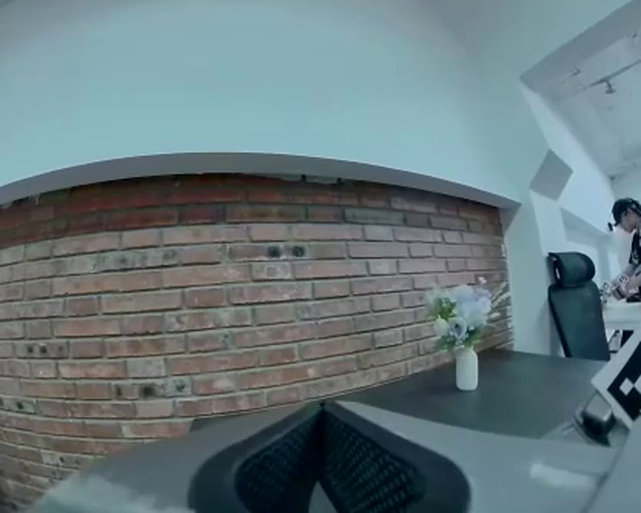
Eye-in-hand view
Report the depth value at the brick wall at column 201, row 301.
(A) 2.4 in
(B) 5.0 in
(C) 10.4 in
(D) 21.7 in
D
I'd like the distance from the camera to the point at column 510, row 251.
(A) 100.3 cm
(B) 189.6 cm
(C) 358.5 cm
A
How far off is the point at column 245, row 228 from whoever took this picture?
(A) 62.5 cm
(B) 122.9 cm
A
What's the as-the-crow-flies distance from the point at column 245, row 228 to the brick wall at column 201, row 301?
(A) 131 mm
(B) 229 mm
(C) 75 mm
B
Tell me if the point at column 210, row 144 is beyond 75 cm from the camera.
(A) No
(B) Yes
A
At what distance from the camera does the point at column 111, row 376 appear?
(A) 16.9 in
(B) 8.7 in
A
